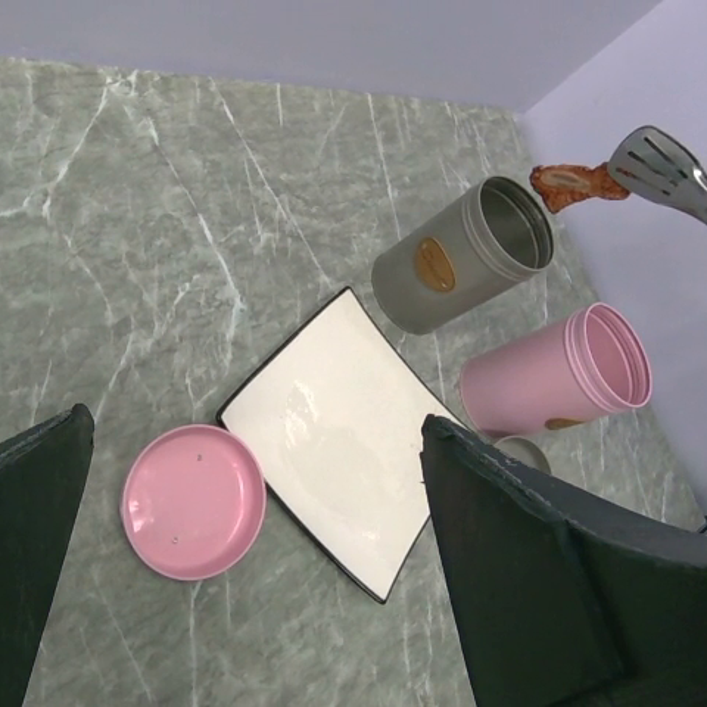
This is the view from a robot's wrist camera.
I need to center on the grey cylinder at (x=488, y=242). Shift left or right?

right

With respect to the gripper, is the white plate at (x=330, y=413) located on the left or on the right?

right

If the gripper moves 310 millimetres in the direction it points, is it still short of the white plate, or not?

no

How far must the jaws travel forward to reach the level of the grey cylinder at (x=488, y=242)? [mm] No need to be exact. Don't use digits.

three hundred twenty-eight millimetres

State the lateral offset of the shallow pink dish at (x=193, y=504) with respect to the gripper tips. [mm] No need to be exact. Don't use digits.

left sixty millimetres

